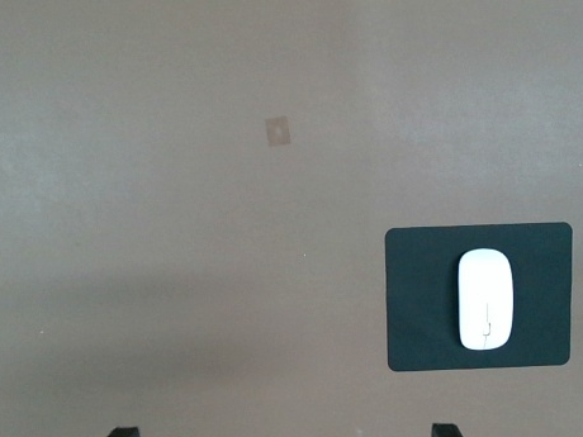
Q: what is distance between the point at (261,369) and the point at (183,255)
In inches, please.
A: 6.1 in or so.
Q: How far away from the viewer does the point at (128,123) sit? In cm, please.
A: 54.3 cm or so.
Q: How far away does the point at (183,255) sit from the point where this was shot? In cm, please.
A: That's 54.6 cm.
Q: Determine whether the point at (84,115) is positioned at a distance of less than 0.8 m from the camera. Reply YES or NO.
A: YES.
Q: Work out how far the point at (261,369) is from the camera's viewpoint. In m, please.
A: Its depth is about 0.547 m.
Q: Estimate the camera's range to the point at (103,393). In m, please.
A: Estimated at 0.558 m.
